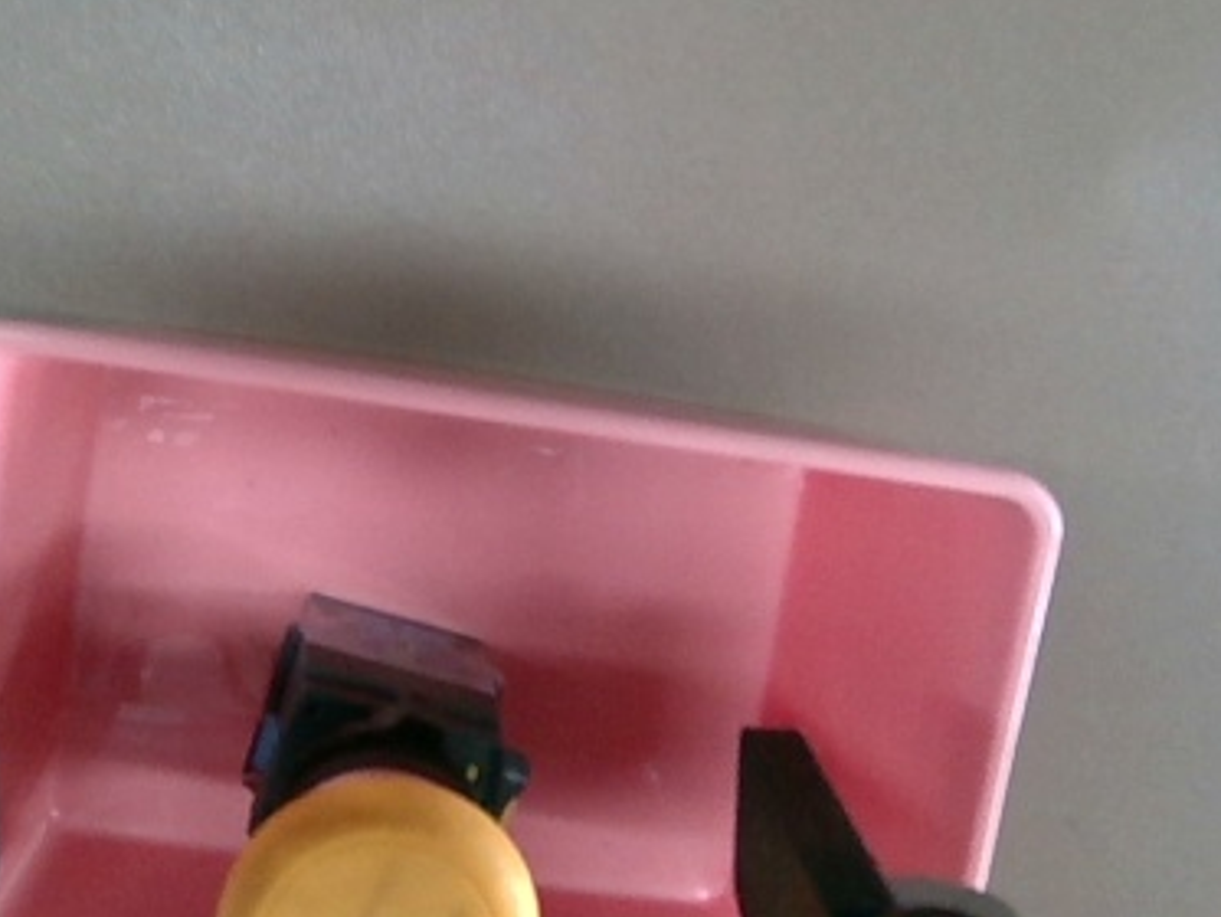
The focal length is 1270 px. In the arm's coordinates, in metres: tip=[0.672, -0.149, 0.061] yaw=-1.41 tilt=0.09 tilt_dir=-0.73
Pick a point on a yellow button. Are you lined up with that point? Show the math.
Yellow button: pixel (381, 905)
Where the gripper would land: (376, 757)
Error right in the picture ≈ -0.001 m
Error up in the picture ≈ -0.011 m
Picture right, in the arm's axes = (cos(yaw), sin(yaw)) = (cos(-1.41), sin(-1.41)) = (0.160, -0.987)
Picture up, in the arm's axes = (-sin(yaw), cos(yaw)) = (0.987, 0.160)
Move = error right × picture right + error up × picture up = -0.001 × (0.160, -0.987) + (-0.011) × (0.987, 0.160) = (-0.011, -0.001) m
Goal = tip + move = (0.672, -0.149) + (-0.011, -0.001) = (0.661, -0.150) m
Distance to move = √((-0.011)² + (-0.001)²) = 0.011 m
Lined up (within 0.02 m)? 0.011 < 0.02, so yes
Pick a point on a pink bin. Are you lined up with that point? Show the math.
Pink bin: pixel (129, 502)
Where the gripper would land: (376, 757)
Error right in the picture ≈ -0.042 m
Error up in the picture ≈ 0.020 m
Picture right, in the arm's axes = (cos(yaw), sin(yaw)) = (cos(-1.41), sin(-1.41)) = (0.160, -0.987)
Picture up, in the arm's axes = (-sin(yaw), cos(yaw)) = (0.987, 0.160)
Move = error right × picture right + error up × picture up = -0.042 × (0.160, -0.987) + 0.020 × (0.987, 0.160) = (0.013, 0.045) m
Goal = tip + move = (0.672, -0.149) + (0.013, 0.045) = (0.685, -0.104) m
Distance to move = √(0.013² + 0.045²) = 0.047 m
Lined up (within 0.02 m)? 0.047 ≥ 0.02, so no
